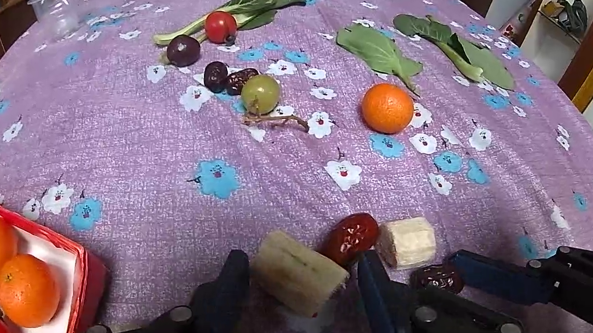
will need to grip the green grape, how wide is it
Answer: 2.6 cm
Q: distance between the green grape located at (259,95) and the red date located at (356,234)?
Answer: 10.9 cm
How far off is the green grape from whoever took this picture?
Answer: 18.5 cm
